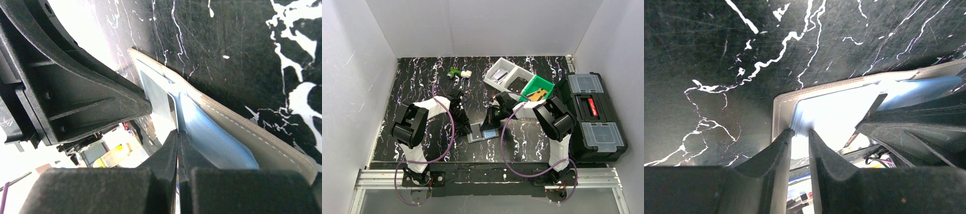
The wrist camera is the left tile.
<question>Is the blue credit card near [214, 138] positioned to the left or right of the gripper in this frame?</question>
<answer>right</answer>
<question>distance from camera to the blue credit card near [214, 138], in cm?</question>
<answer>11.0 cm</answer>
